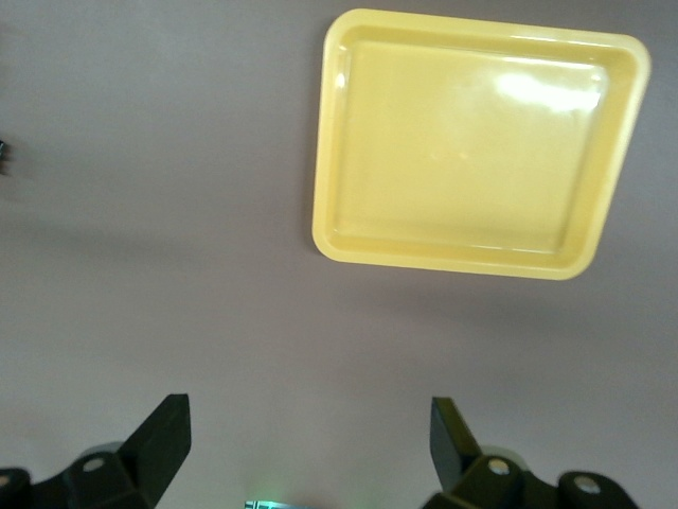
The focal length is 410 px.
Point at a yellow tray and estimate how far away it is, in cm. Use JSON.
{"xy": [474, 138], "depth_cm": 46.4}
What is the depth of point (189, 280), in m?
0.523
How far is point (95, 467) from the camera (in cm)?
10.4
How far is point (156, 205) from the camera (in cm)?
49.3
